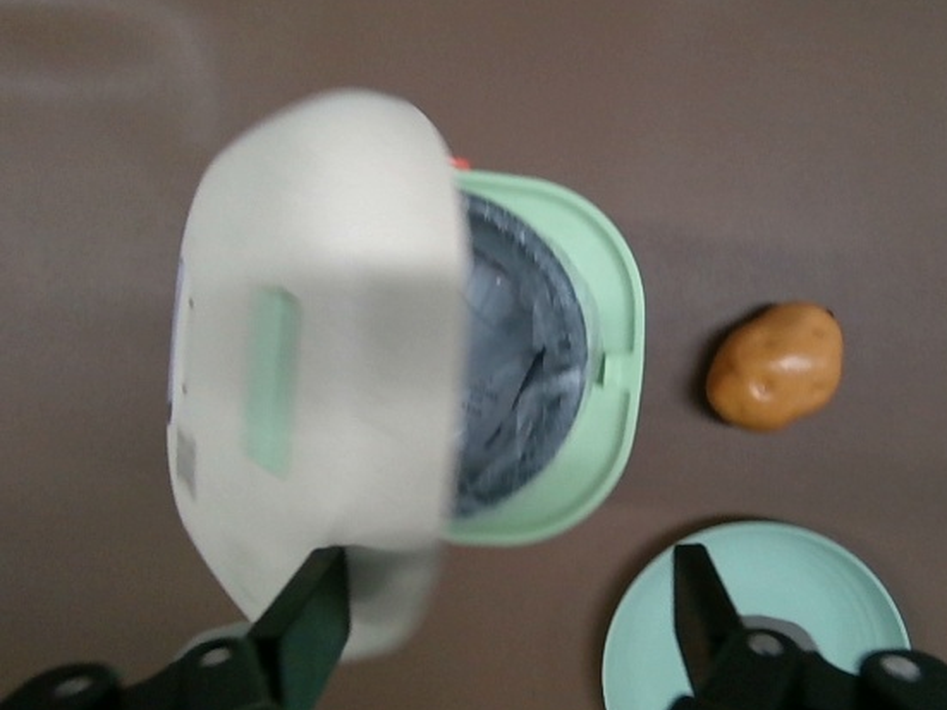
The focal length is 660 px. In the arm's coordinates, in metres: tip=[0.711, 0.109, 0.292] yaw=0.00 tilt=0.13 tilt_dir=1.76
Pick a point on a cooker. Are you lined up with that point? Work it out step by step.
Cooker: pixel (318, 337)
Where the gripper would land: (543, 449)
Offset right in the picture ≈ -0.042 m
Offset up in the picture ≈ 0.051 m
Picture right, in the arm's axes = (cos(yaw), sin(yaw)) = (cos(0.00), sin(0.00)) = (1.000, 0.000)
Picture up, in the arm's axes = (-sin(yaw), cos(yaw)) = (0.000, 1.000)
Move = offset right × picture right + offset up × picture up = -0.042 × (1.000, 0.000) + 0.051 × (0.000, 1.000) = (-0.042, 0.051) m
Goal = tip + move = (0.711, 0.109) + (-0.042, 0.051) = (0.669, 0.160) m
Length of the move = √((-0.042)² + 0.051²) = 0.066 m
Lined up (within 0.02 m)? 0.066 ≥ 0.02, so no
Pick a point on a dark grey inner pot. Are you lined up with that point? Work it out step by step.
Dark grey inner pot: pixel (518, 355)
Where the gripper would land: (543, 449)
Offset right in the picture ≈ -0.010 m
Offset up in the picture ≈ 0.039 m
Picture right, in the arm's axes = (cos(yaw), sin(yaw)) = (cos(0.00), sin(0.00)) = (1.000, 0.000)
Picture up, in the arm's axes = (-sin(yaw), cos(yaw)) = (0.000, 1.000)
Move = offset right × picture right + offset up × picture up = -0.010 × (1.000, 0.000) + 0.039 × (0.000, 1.000) = (-0.010, 0.039) m
Goal = tip + move = (0.711, 0.109) + (-0.010, 0.039) = (0.701, 0.148) m
Length of the move = √((-0.010)² + 0.039²) = 0.040 m
Lined up (within 0.02 m)? 0.040 ≥ 0.02, so no
